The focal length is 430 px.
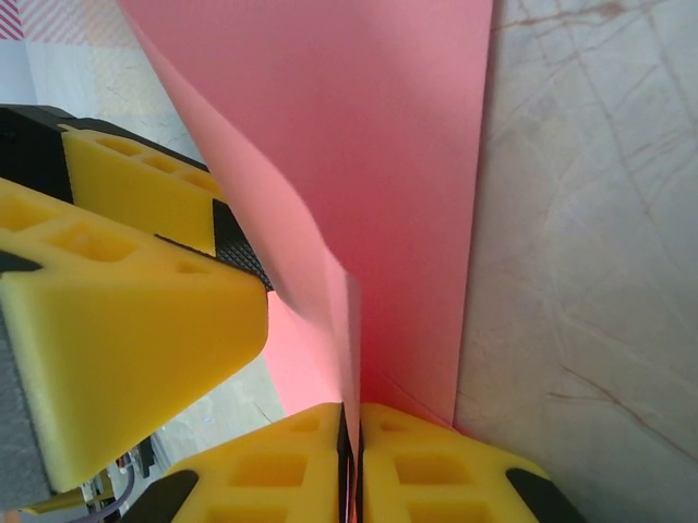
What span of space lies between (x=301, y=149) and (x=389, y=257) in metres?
0.03

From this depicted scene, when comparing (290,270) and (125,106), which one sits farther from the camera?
(125,106)

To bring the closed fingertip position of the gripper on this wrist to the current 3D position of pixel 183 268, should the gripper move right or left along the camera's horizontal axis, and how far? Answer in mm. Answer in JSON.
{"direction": "left", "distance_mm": 28}

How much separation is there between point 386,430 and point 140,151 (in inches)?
3.70

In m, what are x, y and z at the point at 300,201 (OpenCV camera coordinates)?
(-0.009, -0.013, 0.090)

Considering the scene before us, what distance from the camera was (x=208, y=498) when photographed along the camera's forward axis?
56mm

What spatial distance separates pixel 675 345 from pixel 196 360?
68mm

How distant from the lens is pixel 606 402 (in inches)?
2.19

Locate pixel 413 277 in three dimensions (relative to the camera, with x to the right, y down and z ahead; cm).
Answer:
(1.3, 0.3, 7.7)

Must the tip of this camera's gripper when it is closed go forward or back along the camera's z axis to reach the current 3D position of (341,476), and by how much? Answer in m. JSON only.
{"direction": "back", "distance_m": 0.022}

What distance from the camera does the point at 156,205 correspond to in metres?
0.10

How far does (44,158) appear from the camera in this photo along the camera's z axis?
104 mm

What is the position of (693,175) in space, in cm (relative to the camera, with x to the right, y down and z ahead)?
(3.6, -0.9, 4.4)

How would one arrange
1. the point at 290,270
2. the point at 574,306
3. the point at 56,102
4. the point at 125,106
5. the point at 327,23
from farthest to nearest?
the point at 56,102 > the point at 125,106 > the point at 290,270 > the point at 327,23 > the point at 574,306

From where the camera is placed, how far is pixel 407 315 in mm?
80

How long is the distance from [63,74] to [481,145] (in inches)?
14.85

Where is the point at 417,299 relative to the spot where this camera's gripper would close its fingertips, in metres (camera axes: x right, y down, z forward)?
(0.012, -0.029, -0.016)

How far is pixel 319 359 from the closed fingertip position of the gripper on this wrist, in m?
0.02

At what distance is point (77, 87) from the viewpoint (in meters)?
0.29

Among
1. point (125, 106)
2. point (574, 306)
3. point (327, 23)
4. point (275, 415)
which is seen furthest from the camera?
point (125, 106)

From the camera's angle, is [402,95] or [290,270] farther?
[290,270]

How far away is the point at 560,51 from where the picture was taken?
2.01 inches

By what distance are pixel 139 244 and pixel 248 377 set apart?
9.6cm

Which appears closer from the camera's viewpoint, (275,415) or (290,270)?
(290,270)

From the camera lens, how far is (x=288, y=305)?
108mm

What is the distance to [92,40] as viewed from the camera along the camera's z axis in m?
0.23
